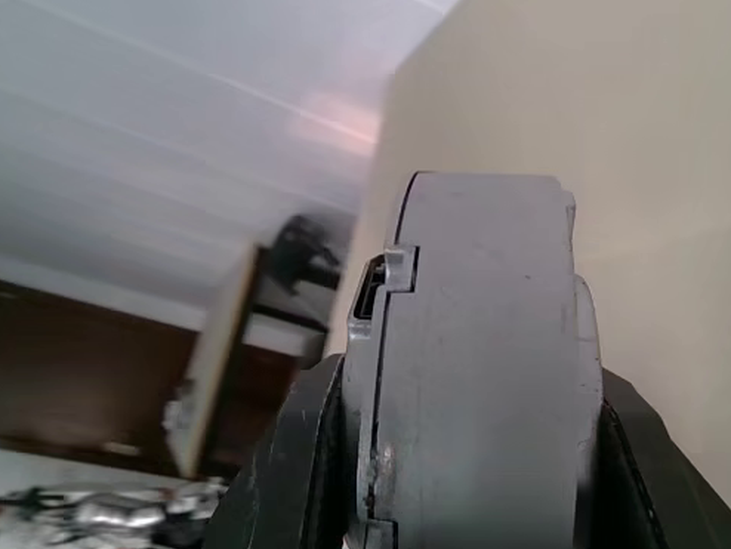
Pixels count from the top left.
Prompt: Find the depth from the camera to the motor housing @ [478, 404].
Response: 6.8 centimetres

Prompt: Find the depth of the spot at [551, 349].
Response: 7.1 centimetres

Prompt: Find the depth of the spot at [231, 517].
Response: 6.3 centimetres

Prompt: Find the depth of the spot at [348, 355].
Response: 7.8 centimetres

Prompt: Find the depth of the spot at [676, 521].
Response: 5.9 centimetres

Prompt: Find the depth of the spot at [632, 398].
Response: 7.6 centimetres

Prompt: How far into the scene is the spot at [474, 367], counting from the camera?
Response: 7.0 centimetres

